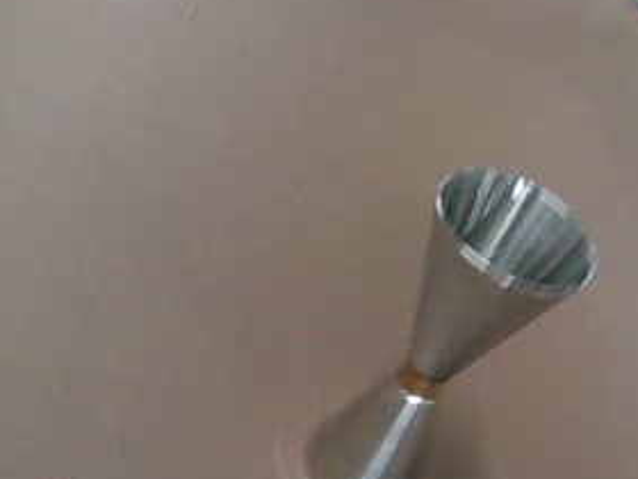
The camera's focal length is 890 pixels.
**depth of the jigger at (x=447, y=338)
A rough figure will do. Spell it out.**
Two hundred fifty-two millimetres

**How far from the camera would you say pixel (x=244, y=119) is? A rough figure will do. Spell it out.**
Four hundred twenty-six millimetres

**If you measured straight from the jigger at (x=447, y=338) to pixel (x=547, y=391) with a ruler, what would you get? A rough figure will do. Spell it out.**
One hundred thirty-two millimetres

